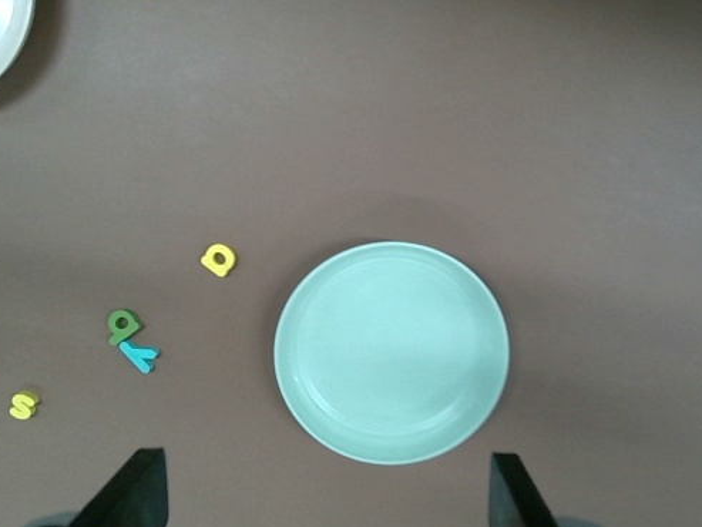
What is the depth value of the round pale mint-green plate located at (392, 336)? roughly 0.488 metres
To grab the round pale mint-green plate located at (392, 336), do I steer left or right? right
